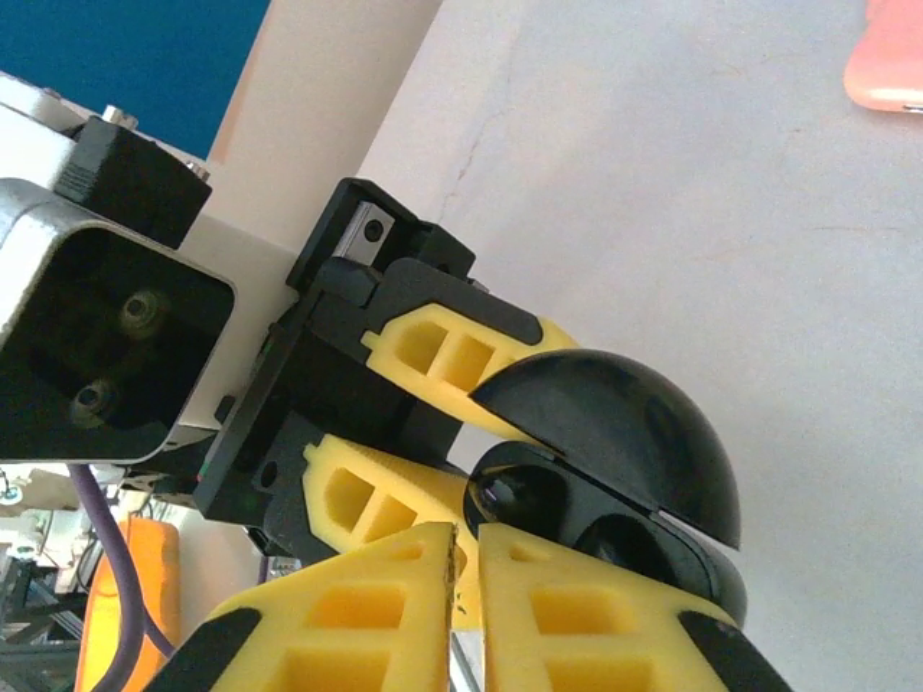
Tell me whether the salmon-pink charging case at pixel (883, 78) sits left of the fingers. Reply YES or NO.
NO

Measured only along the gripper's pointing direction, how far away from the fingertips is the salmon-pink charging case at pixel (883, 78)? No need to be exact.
The approach depth from the fingertips to the salmon-pink charging case at pixel (883, 78) is about 13cm.

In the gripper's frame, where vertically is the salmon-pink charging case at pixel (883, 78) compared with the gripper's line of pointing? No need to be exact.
On the wrist cam picture, the salmon-pink charging case at pixel (883, 78) is away from where the fingers aim, vertically, by 7cm up.

